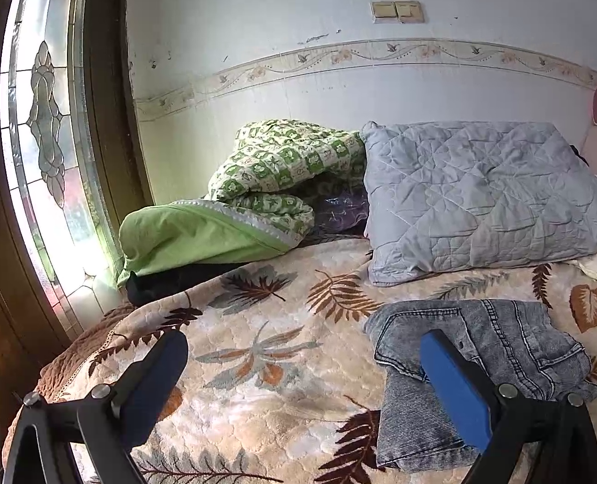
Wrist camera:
[request] What's the additional depth of the surface at x=243, y=232 compared with the surface at x=247, y=338 in centimetres? Answer in a sentence.
[reply] From the viewpoint, the surface at x=243, y=232 is farther than the surface at x=247, y=338 by approximately 13.9 cm.
[request] The surface at x=454, y=308 is how far from the camera in centimetres? Answer in a sentence.
[reply] The surface at x=454, y=308 lies at roughly 31.2 cm from the camera.
[request] Checking: how far is the surface at x=247, y=338 from the surface at x=359, y=65 in centimetres? Answer in a sentence.
[reply] The direct distance between the surface at x=247, y=338 and the surface at x=359, y=65 works out to 86.2 cm.
[request] What's the difference between how far the surface at x=159, y=69 is and how far the surface at x=221, y=383 is from the camera in centimetres? Answer in a sentence.
[reply] The depth offset of the surface at x=159, y=69 relative to the surface at x=221, y=383 is 60.3 cm.
[request] Looking at this photo, what's the depth of the surface at x=111, y=209 in centimetres? Answer in a sentence.
[reply] From the viewpoint of this photo, the surface at x=111, y=209 is 86.0 cm away.
[request] Can you measure the surface at x=111, y=209 to the surface at x=221, y=383 in centimetres? Answer in a sentence.
[reply] As the crow flies, the surface at x=111, y=209 to the surface at x=221, y=383 is 85.1 cm.
